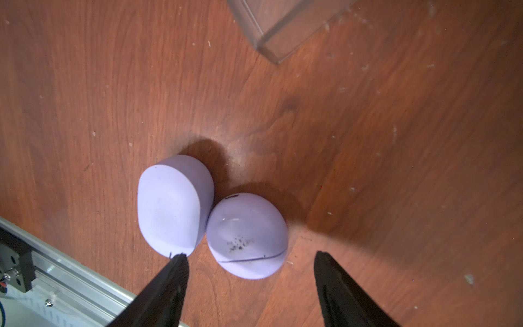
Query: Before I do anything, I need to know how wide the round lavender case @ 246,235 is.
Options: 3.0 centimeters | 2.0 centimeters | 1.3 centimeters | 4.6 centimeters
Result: 4.6 centimeters
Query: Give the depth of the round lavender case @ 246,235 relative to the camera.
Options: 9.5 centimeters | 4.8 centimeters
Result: 9.5 centimeters
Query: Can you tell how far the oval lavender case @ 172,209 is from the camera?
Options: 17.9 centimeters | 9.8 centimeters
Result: 9.8 centimeters
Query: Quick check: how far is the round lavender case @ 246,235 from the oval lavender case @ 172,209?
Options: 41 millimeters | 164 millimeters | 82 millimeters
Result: 41 millimeters
